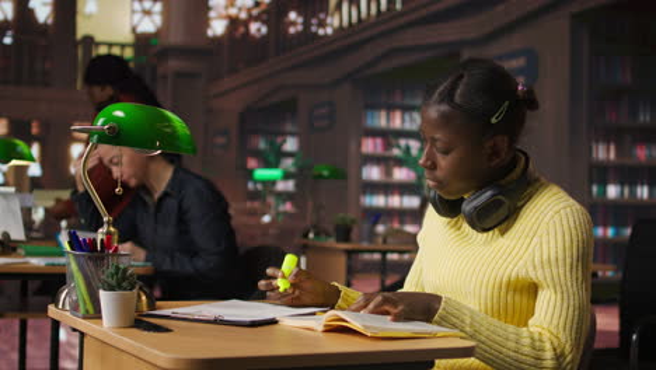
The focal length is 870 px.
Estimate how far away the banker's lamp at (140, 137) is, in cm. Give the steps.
Endpoints: (108, 105), (108, 251)
Real span ≈ 31.7 cm
Span in pixels = 251 - 105 = 146 px
Distance = focal length · real span / span in pixels = 870 · 31.7 / 146 = 188.9 cm
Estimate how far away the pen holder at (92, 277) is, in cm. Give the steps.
Endpoints: (98, 252), (98, 317)
Real span ≈ 12.6 cm
Span in pixels = 317 - 252 = 65 px
Distance = focal length · real span / span in pixels = 870 · 12.6 / 65 = 168.6 cm
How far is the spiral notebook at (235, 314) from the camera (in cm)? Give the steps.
Endpoints: (143, 313), (317, 313)
Real span ≈ 35.1 cm
Span in pixels = 317 - 143 = 174 px
Distance = focal length · real span / span in pixels = 870 · 35.1 / 174 = 175.5 cm
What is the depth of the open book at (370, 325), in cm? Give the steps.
Endpoints: (286, 317), (461, 336)
Real span ≈ 30.9 cm
Span in pixels = √((461 - 286)² + (336 - 317)²) = 176 px
Distance = focal length · real span / span in pixels = 870 · 30.9 / 176 = 152.7 cm
